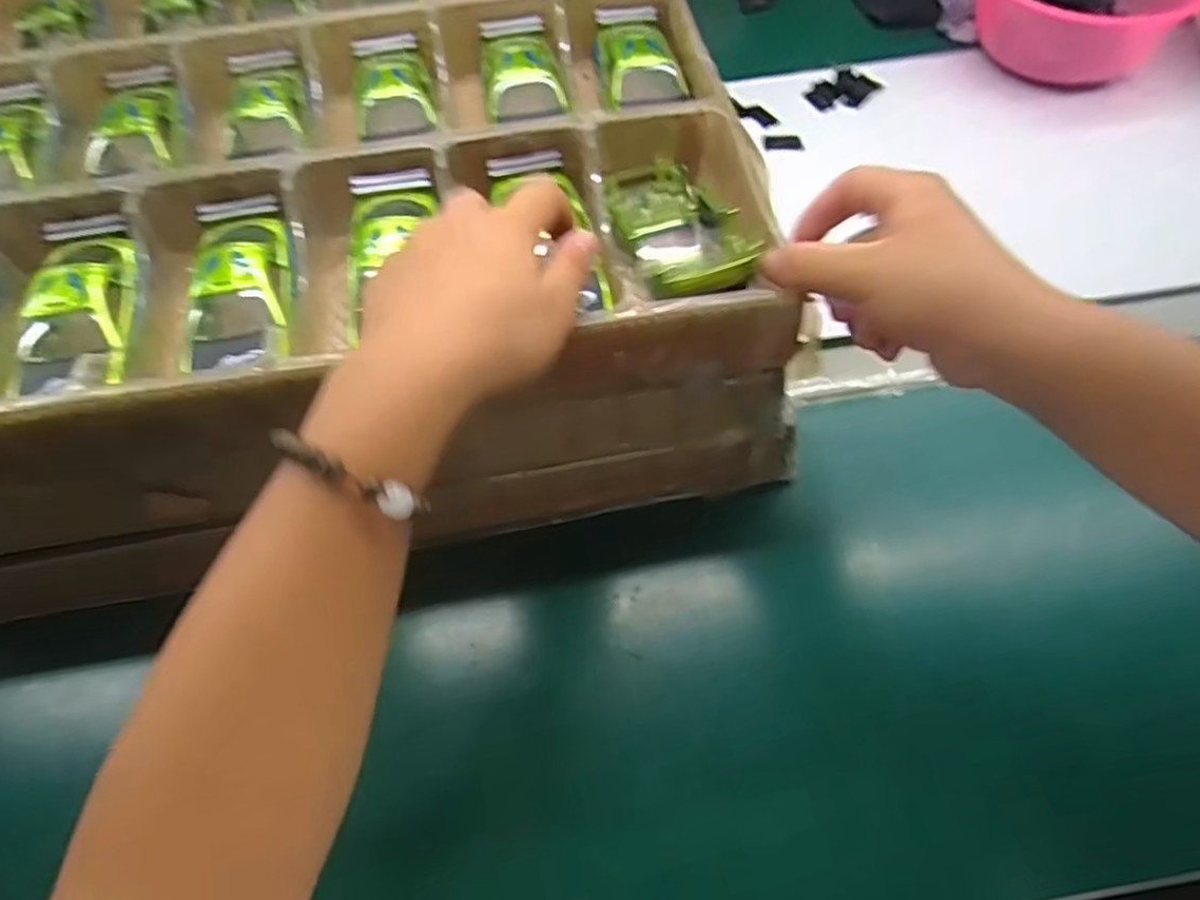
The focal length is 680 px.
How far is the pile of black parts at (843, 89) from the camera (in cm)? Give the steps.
Endpoints: (814, 108), (871, 77)
Actual span ≈ 5.9 cm
Span in the image = √((871 − 814)² + (108 − 77)²) = 65 px
Depth = focal length × actual span / span in the image = 680 × 5.9 / 65 = 61.7 cm
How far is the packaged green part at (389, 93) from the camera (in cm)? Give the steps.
Endpoints: (387, 36), (400, 137)
Actual span ≈ 6.5 cm
Span in the image = √((400 − 387)² + (137 − 36)²) = 102 px
Depth = focal length × actual span / span in the image = 680 × 6.5 / 102 = 43.3 cm
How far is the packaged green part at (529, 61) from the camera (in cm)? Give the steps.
Endpoints: (515, 17), (529, 119)
Actual span ≈ 6.7 cm
Span in the image = √((529 − 515)² + (119 − 17)²) = 103 px
Depth = focal length × actual span / span in the image = 680 × 6.7 / 103 = 44.2 cm
